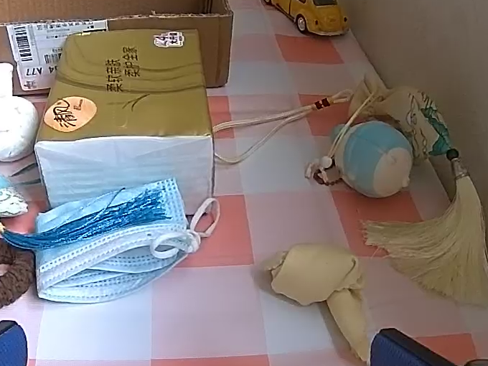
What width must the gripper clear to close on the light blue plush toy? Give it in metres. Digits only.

0.048

